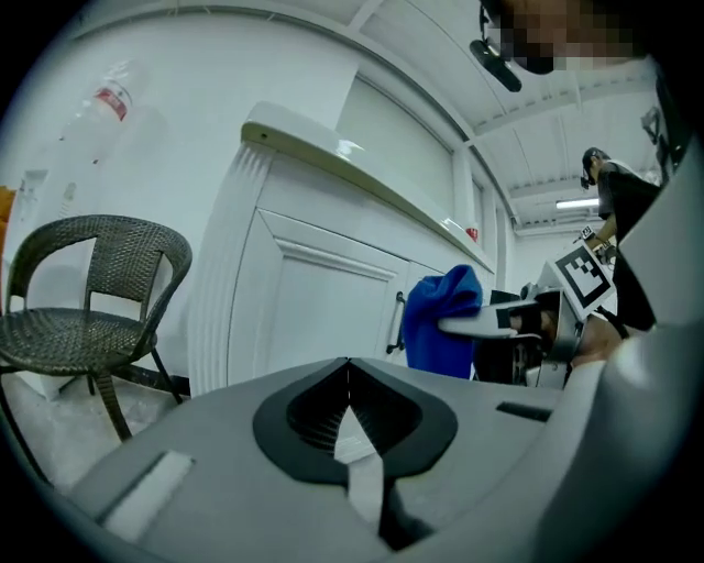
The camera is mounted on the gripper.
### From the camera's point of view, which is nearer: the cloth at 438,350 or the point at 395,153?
The cloth at 438,350

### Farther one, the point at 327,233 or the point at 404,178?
The point at 404,178

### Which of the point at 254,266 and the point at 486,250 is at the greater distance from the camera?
The point at 486,250

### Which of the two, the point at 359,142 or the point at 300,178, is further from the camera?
The point at 359,142

